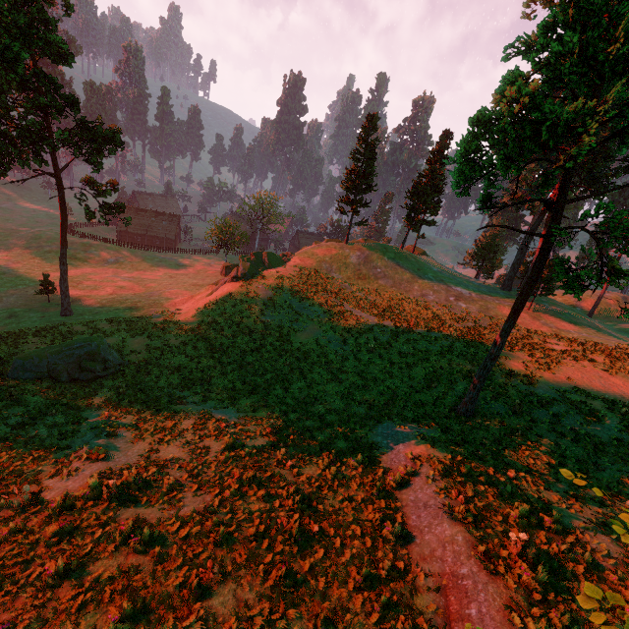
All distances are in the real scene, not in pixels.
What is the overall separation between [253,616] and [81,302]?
43.2 meters

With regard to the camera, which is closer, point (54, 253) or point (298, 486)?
point (298, 486)

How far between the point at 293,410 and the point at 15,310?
35.6 m

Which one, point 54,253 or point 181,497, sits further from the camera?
point 54,253

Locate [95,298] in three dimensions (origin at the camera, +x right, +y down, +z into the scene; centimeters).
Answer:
(-2833, -210, 4075)

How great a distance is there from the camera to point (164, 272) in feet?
189

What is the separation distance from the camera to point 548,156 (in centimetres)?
3853

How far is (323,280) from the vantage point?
125ft

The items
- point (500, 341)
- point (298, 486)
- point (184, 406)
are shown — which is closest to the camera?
point (298, 486)

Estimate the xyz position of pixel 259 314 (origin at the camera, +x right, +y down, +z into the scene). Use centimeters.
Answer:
(-521, 5, 3006)

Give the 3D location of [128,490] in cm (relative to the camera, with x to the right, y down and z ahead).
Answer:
(-600, 568, 1013)

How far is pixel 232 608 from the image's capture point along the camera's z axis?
21.7ft

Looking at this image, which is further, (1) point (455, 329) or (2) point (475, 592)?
(1) point (455, 329)

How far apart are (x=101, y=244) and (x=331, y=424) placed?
62.9 meters

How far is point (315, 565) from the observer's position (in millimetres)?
8133

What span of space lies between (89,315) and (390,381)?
32.7 metres

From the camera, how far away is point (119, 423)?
1591 cm

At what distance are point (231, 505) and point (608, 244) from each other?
15.6 meters

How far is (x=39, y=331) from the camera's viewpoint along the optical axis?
28.8m

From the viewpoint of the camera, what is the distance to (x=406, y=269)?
42875mm

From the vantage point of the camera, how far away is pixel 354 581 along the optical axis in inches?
307

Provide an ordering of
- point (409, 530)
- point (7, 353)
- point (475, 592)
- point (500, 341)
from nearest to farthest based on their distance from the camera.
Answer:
point (475, 592), point (409, 530), point (500, 341), point (7, 353)

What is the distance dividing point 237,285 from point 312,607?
30.4 metres
